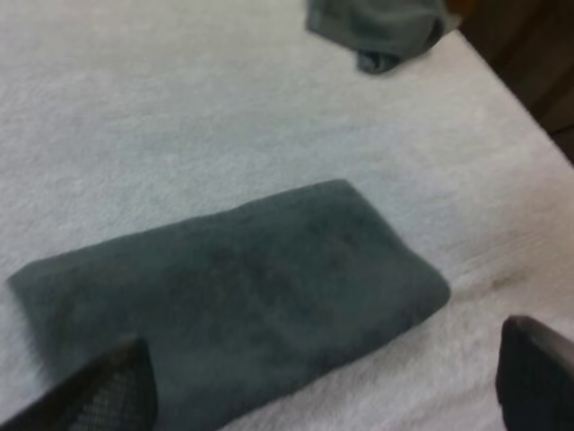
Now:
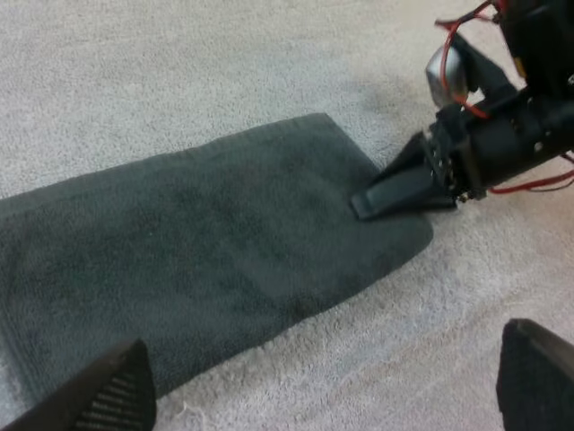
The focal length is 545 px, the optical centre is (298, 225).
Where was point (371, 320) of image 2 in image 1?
[394, 376]
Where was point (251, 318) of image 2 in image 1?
[279, 371]
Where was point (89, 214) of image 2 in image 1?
[131, 271]
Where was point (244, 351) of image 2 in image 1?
[273, 401]
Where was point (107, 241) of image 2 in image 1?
[146, 297]
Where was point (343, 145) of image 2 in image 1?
[362, 209]
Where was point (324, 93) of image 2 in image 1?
[344, 162]
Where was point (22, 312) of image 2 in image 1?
[68, 362]
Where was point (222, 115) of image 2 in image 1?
[252, 182]
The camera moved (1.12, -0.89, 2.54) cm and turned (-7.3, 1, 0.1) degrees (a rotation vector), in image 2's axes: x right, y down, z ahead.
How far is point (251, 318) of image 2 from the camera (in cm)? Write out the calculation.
Same point in image 1: (279, 371)
Lens distortion: small
Corrected for the turn = (279, 371) rotated by (7.3, -1, -0.1) degrees = (270, 299)
Disparity in x = 270 − 251 = 19 px
Pixels from centre = 270 − 298 = -28 px
Depth = (focal length × move right − pixels from centre × move ahead) ÷ disparity = (545 × 1.12 − (-28) × 2.54) ÷ 19 = (610.4 − (-71.12)) ÷ 19 = 681.52 ÷ 19 = 35.9 cm
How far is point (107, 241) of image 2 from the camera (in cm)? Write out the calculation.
Same point in image 1: (146, 297)
Lens distortion: small
Corrected for the turn = (146, 297) rotated by (7.3, -1, -0.1) degrees = (137, 228)
Disparity in x = 137 − 107 = 30 px
Pixels from centre = 137 − 298 = -161 px
Depth = (focal length × move right − pixels from centre × move ahead) ÷ disparity = (545 × 1.12 − (-161) × 2.54) ÷ 30 = (610.4 − (-408.94)) ÷ 30 = 1019.34 ÷ 30 = 34.0 cm
